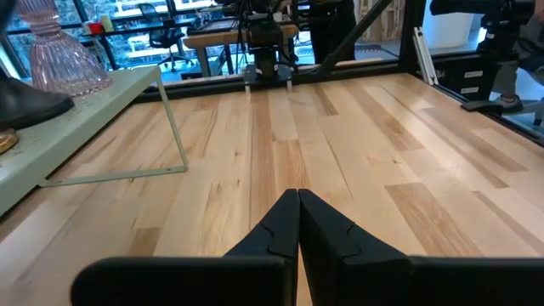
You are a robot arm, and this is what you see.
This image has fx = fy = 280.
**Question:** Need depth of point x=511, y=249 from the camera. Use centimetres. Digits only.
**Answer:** 24.9

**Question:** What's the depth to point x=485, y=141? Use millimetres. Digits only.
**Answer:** 408

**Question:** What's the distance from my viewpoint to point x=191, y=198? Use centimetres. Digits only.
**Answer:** 36.4

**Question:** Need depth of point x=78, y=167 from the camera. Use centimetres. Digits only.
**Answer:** 46.9

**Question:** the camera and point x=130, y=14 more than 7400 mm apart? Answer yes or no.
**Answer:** no

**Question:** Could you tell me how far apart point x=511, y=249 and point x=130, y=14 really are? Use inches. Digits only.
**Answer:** 208.7

